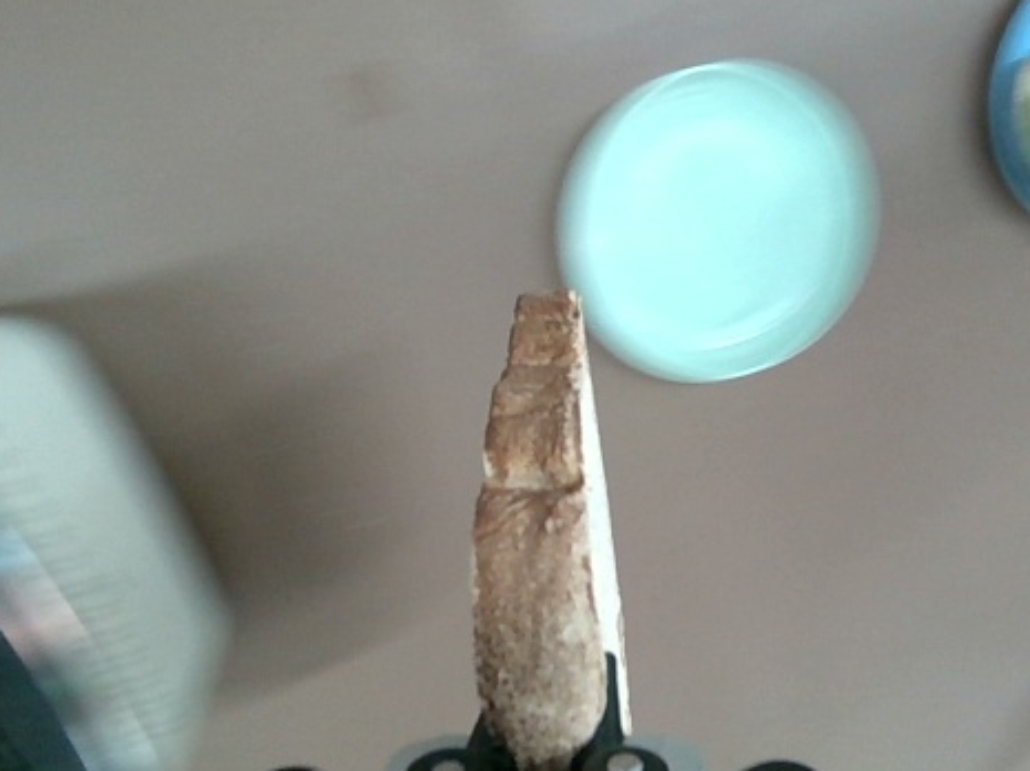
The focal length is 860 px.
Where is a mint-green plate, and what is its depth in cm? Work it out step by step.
Pixel: (718, 213)
Endpoints: (717, 63), (717, 379)
Span in pixels = 379 - 63 = 316 px
Actual span ~ 20.1 cm
Depth = focal length * actual span / span in pixels = 860 * 20.1 / 316 = 54.7 cm
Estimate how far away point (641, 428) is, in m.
0.59
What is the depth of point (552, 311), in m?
0.17
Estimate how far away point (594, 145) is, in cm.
52.0
